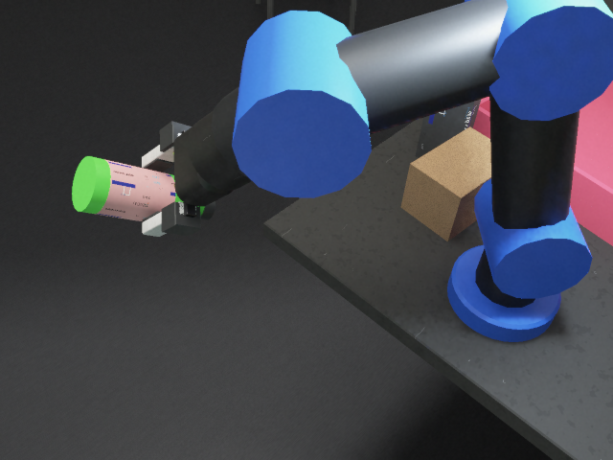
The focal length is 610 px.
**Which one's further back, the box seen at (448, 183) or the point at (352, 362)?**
the point at (352, 362)

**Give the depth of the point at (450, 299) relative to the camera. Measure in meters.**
about 0.77 meters

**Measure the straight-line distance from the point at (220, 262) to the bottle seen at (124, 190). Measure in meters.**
about 1.29 meters

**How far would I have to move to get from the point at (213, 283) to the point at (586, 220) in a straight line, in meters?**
about 1.18 meters

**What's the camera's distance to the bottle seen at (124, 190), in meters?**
about 0.61 meters

